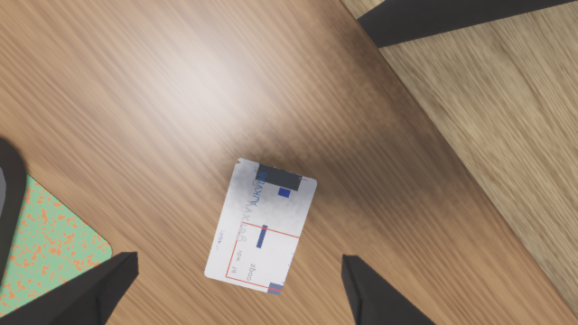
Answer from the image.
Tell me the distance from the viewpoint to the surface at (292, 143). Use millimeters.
249
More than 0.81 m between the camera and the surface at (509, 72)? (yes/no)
yes
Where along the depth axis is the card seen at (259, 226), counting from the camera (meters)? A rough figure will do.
0.26
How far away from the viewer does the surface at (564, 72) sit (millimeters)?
1087
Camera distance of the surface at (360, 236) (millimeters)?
264
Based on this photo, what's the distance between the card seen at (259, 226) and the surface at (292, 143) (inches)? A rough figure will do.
2
